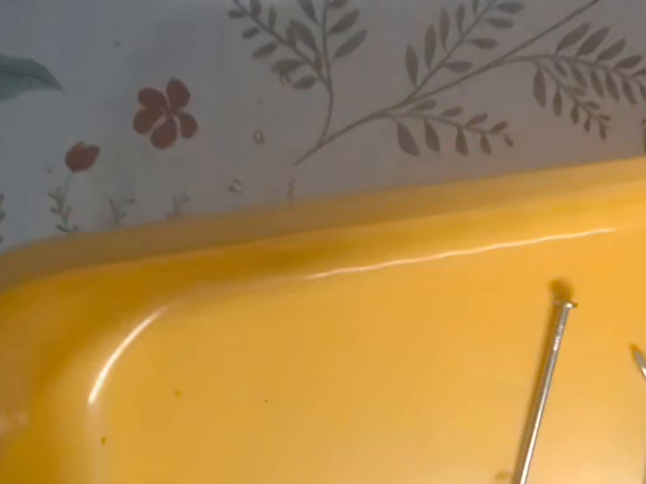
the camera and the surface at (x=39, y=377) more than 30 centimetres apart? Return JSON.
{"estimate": false}
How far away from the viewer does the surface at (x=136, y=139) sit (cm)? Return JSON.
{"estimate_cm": 17.4}
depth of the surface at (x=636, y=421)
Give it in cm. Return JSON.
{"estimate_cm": 15.7}
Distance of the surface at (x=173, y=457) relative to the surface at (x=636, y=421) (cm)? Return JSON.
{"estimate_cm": 13.0}
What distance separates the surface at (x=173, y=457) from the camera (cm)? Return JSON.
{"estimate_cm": 17.4}
